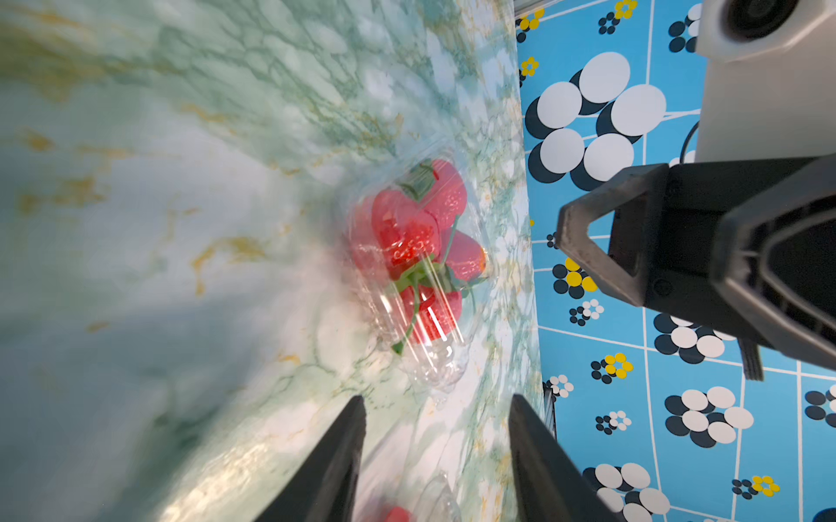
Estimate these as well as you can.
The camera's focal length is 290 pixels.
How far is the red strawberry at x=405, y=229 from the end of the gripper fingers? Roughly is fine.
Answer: 0.07 metres
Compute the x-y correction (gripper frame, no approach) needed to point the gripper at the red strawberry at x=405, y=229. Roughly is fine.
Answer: left by 0.01 metres and up by 0.04 metres
